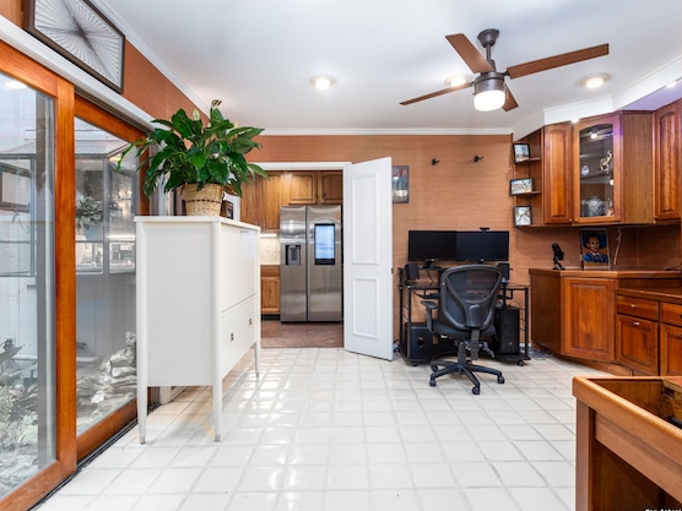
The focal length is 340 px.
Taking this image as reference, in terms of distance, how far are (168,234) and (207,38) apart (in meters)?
1.30

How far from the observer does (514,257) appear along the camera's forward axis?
373cm

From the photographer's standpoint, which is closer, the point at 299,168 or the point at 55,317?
the point at 55,317

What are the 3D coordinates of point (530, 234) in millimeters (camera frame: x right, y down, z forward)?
(2140, -236, 3721)

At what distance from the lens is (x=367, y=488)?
159 cm

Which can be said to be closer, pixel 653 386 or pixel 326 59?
pixel 653 386

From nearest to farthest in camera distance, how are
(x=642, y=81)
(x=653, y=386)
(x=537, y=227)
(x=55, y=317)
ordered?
(x=653, y=386) → (x=55, y=317) → (x=642, y=81) → (x=537, y=227)

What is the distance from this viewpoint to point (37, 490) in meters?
1.57

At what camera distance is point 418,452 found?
185cm

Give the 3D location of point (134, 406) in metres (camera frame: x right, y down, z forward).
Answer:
(-1.36, 1.00, 2.33)

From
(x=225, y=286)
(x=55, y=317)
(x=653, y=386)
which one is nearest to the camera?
(x=653, y=386)

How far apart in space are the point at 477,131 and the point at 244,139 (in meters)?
2.78

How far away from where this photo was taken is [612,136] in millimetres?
3032

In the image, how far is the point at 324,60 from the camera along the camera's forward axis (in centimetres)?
245

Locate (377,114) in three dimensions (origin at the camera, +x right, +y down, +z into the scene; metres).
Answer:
(0.37, -1.43, 3.42)

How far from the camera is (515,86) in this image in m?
2.83

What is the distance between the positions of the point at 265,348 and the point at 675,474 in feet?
12.3

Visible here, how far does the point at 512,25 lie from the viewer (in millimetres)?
2014

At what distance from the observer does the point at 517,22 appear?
1.99 m

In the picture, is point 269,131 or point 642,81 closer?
point 642,81

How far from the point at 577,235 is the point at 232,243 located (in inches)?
141

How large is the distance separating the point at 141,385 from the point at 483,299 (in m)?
2.40

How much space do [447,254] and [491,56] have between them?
6.25 ft
